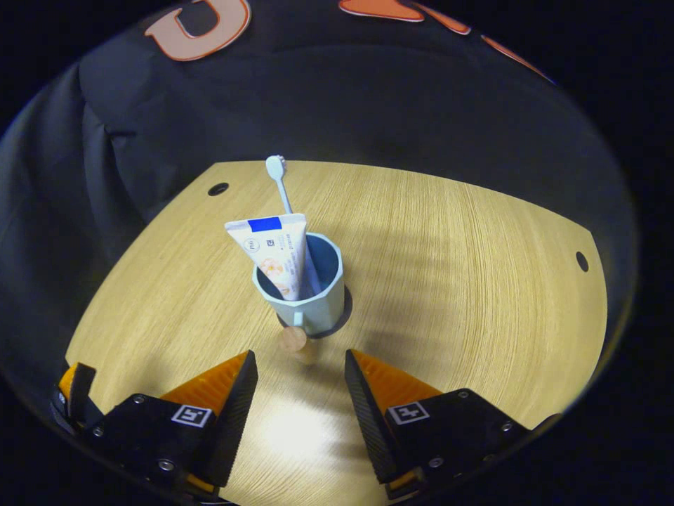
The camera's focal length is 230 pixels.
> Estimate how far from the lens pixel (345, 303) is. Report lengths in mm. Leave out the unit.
260
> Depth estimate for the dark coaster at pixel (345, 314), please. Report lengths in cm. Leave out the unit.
25.1
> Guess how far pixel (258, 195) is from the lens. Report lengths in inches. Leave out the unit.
16.7
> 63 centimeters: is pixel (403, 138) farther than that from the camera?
no
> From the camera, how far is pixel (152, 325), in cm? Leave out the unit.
23.7
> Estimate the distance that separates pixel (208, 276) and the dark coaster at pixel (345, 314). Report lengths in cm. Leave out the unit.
21.1
